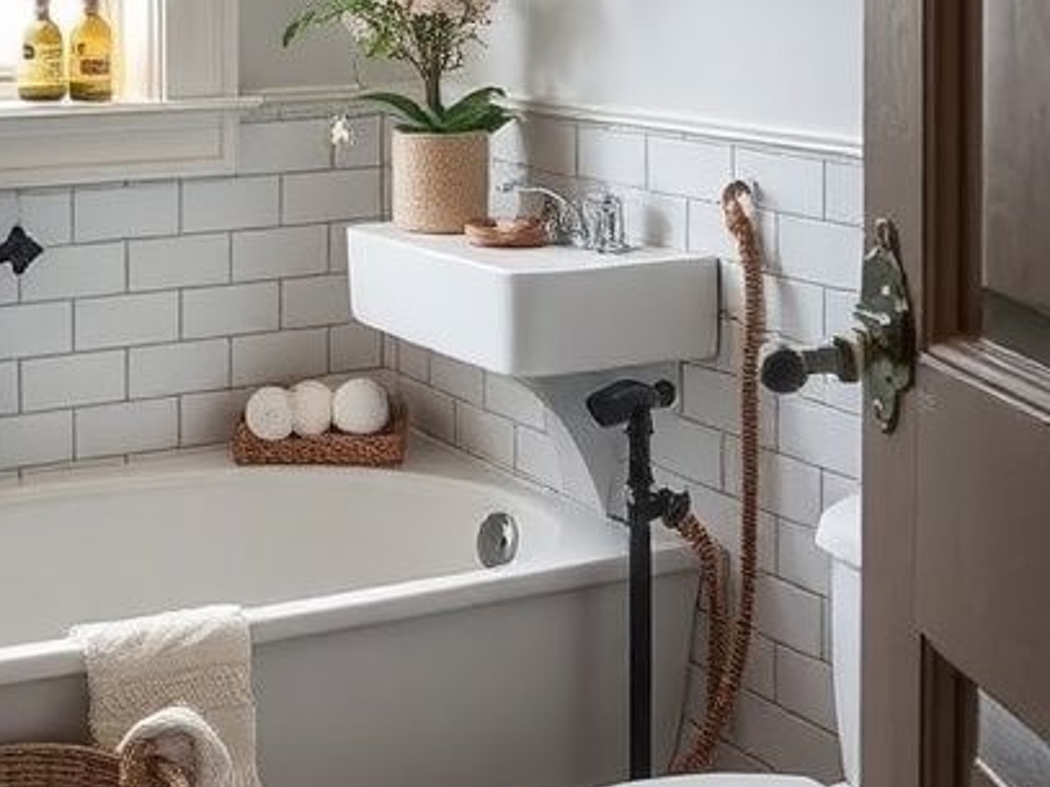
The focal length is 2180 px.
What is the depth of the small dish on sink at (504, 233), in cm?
334.2
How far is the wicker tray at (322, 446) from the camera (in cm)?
379.5
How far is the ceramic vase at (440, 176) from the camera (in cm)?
354.1
